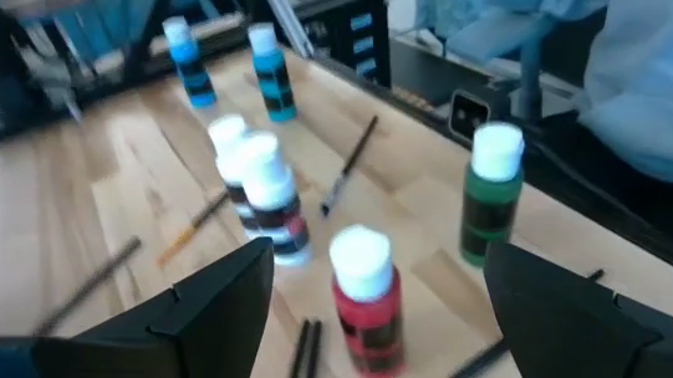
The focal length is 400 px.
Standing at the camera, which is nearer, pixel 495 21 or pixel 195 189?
pixel 195 189

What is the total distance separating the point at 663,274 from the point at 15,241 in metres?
0.52

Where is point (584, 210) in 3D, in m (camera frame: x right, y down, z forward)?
(0.188, 0.017, 0.299)

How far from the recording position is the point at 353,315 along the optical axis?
18.4 centimetres

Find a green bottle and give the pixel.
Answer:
[491, 192]

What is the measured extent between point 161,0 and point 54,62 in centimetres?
18.0

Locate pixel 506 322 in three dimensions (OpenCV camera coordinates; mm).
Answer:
(40, 31, 92)

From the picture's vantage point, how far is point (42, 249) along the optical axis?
14.11 inches

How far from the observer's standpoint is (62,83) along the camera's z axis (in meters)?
0.57

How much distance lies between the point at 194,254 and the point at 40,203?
21.1 centimetres

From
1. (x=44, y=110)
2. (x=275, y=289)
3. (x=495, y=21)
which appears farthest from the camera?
(x=495, y=21)

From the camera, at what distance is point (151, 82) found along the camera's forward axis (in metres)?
0.61

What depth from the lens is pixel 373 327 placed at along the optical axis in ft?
0.62

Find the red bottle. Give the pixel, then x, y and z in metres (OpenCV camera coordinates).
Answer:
(367, 296), at (0.014, 0.048, 0.178)

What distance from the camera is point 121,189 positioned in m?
0.41

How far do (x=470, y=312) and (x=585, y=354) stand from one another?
0.645 ft

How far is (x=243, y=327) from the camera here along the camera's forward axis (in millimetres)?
82

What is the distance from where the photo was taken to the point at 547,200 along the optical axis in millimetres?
312

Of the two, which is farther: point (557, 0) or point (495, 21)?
point (495, 21)
